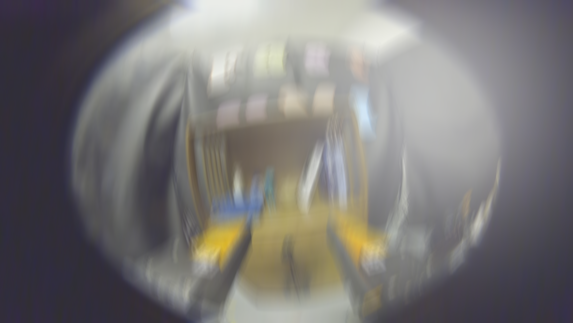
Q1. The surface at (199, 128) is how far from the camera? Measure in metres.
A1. 0.415 m.

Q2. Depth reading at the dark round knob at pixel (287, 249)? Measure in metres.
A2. 0.369 m.

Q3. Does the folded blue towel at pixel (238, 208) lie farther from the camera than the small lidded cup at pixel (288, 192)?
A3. No.

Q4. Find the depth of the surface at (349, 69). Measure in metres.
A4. 0.849 m.

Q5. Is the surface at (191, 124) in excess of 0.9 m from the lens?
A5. No.

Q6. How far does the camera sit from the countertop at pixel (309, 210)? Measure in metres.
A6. 0.512 m.

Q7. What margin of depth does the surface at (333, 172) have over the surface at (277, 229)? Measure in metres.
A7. 0.176 m.

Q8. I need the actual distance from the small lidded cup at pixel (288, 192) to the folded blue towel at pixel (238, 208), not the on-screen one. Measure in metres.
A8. 0.260 m.

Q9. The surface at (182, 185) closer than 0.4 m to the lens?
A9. No.

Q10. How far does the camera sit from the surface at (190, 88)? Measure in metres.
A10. 0.736 m.

